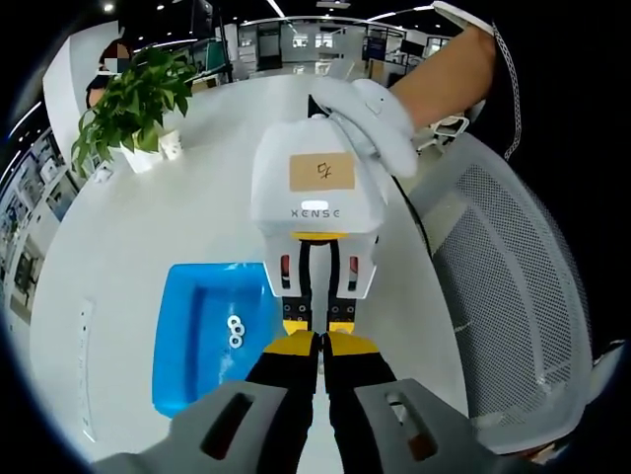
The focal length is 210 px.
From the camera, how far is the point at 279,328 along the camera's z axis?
0.21 metres

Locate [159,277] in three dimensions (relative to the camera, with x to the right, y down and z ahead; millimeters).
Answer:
(-234, 56, 234)

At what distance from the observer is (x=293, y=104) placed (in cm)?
64.7

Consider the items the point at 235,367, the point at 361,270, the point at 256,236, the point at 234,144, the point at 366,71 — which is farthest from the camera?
the point at 366,71

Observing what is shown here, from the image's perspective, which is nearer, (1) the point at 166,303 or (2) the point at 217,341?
(1) the point at 166,303

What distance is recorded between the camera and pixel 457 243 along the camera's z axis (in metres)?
0.27

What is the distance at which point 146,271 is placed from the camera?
0.780 feet

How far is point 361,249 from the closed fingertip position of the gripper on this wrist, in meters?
0.07

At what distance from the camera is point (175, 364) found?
150 millimetres

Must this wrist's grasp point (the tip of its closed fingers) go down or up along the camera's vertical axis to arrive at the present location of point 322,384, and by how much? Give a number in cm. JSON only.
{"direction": "down", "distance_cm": 8.8}

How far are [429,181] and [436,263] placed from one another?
137 millimetres

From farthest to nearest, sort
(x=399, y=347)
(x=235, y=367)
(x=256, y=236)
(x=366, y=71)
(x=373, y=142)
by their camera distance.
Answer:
(x=366, y=71)
(x=256, y=236)
(x=399, y=347)
(x=235, y=367)
(x=373, y=142)

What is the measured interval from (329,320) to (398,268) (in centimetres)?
14.0

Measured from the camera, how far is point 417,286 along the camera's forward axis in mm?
241

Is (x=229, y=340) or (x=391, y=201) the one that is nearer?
(x=229, y=340)

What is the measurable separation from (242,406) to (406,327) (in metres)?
0.21

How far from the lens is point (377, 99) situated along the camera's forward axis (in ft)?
0.23

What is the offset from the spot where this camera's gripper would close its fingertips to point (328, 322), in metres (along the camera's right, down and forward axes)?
(0.004, 0.009, 0.044)

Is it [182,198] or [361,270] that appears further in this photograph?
[182,198]

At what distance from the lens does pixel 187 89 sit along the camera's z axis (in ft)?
1.17

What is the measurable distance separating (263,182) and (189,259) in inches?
9.51

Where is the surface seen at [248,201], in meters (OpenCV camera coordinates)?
(-0.116, -0.061, 0.325)

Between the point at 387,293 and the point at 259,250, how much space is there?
173 millimetres

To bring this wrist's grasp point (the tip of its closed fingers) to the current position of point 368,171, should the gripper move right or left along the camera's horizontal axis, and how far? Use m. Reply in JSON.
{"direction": "right", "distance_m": 0.018}

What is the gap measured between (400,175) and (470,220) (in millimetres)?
250

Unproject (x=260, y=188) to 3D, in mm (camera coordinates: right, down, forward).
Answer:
(-25, -22, 84)

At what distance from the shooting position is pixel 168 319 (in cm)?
16.4
